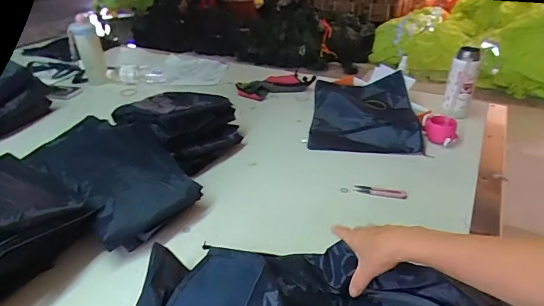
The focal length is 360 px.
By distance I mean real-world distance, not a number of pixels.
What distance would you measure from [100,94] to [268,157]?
70.6 centimetres

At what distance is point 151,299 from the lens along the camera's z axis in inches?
20.38

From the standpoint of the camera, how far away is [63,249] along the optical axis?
0.625m

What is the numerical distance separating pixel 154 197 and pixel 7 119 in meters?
0.694

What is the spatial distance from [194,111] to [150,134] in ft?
0.388

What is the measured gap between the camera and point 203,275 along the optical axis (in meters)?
0.545

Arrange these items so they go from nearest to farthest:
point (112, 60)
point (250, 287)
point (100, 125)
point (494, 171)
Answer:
point (250, 287) → point (100, 125) → point (494, 171) → point (112, 60)

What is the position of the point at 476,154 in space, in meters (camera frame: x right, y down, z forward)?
(0.507, 0.004, 0.901)

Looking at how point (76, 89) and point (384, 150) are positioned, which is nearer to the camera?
point (384, 150)

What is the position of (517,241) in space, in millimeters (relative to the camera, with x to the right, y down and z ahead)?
(259, 93, 384)

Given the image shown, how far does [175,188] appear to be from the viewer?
0.686 m

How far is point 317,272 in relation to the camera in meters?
0.530

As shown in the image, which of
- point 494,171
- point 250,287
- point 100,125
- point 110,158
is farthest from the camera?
point 494,171

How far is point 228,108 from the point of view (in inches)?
36.69

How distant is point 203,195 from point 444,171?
57.7cm

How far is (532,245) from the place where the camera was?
37.5 cm

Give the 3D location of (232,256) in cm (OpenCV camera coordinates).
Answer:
(-6.0, 15.7, 55.2)

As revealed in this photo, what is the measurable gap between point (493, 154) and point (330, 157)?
450 millimetres

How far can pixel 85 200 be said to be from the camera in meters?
0.631

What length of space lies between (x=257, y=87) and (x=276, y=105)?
13.0cm

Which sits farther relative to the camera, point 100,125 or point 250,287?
point 100,125

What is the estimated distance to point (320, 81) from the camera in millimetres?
1179
